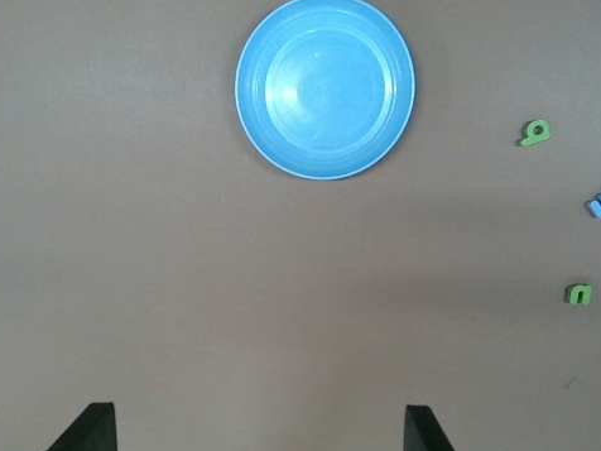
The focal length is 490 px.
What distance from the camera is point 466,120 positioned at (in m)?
0.571

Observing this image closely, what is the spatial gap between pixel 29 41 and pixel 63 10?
0.181ft

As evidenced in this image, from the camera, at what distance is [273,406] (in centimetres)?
64.1

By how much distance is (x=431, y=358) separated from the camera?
62.0cm

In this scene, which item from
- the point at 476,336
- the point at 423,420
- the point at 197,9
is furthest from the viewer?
the point at 476,336

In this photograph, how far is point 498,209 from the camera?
0.586m

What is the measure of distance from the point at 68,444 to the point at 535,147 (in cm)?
57.9

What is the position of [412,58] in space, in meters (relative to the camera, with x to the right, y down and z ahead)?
(0.126, -0.188, 0.563)

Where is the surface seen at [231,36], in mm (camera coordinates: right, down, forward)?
(-79, -216, 567)

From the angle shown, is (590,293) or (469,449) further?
(469,449)

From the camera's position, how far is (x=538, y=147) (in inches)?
22.55

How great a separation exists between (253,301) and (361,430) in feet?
0.746

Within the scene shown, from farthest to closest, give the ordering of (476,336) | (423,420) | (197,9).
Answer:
(476,336) > (197,9) > (423,420)

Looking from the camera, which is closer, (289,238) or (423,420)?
(423,420)

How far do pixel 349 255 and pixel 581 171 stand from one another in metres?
0.287

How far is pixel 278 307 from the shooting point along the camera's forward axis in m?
0.618

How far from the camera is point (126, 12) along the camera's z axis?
567 mm

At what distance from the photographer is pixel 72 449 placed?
0.388ft

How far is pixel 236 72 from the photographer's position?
1.805 feet

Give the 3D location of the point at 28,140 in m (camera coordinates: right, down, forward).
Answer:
(-0.335, -0.104, 0.597)

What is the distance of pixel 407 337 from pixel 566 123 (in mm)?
313

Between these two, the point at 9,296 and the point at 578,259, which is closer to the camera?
the point at 578,259

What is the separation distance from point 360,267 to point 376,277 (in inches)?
0.95
